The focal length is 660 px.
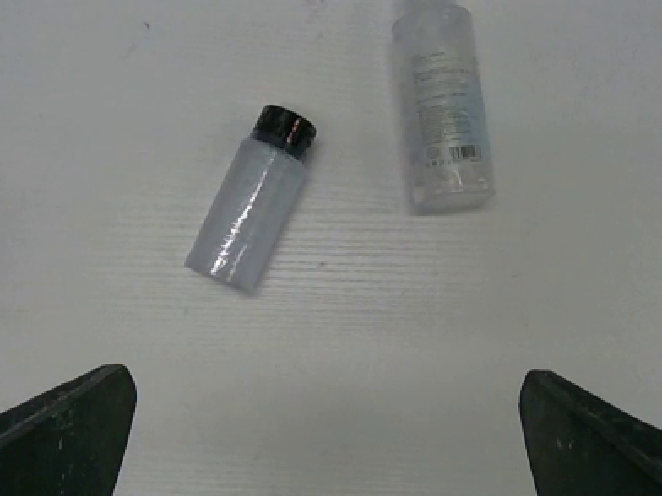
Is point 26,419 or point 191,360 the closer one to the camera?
point 26,419

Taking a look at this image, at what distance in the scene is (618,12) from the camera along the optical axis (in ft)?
1.205

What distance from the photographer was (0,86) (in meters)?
0.357

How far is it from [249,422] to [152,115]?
16.8 centimetres

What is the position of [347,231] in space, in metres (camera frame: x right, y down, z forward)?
(0.009, -0.008, 0.349)

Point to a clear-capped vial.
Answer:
(443, 93)

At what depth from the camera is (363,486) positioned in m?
0.332

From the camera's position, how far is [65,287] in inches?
13.50

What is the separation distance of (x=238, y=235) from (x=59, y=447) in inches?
8.27

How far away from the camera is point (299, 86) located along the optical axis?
0.359 meters

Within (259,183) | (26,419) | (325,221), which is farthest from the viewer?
(325,221)

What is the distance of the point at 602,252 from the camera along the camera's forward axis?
35.0 cm

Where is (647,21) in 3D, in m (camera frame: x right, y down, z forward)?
(0.174, -0.125, 0.367)

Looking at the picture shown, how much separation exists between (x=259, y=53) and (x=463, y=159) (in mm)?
126

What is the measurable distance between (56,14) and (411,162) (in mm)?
204

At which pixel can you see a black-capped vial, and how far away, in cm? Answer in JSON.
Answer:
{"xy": [249, 199], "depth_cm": 32.0}

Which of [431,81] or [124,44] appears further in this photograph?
[124,44]

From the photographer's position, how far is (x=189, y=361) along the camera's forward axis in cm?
33.9

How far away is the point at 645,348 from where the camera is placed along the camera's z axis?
1.125 ft
